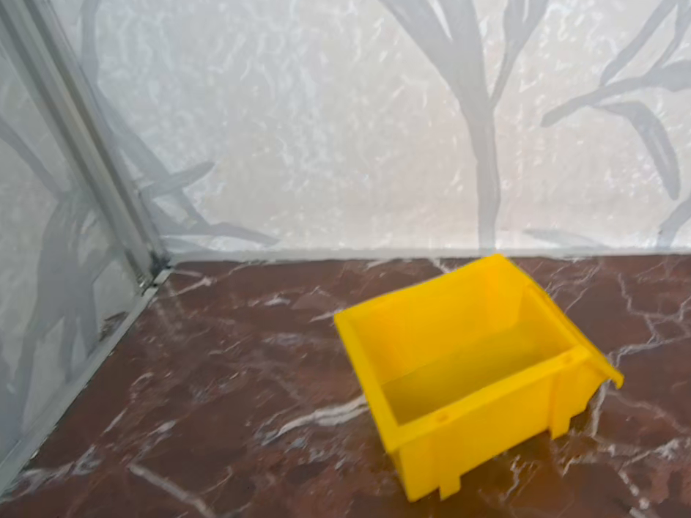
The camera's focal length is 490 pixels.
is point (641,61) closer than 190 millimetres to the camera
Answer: No
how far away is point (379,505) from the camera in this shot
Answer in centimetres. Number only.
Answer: 33.9
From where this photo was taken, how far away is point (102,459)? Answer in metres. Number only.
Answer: 0.424
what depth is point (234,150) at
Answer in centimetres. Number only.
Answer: 56.5
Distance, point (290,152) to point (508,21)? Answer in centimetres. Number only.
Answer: 25.3
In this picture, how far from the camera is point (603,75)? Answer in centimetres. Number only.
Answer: 42.6
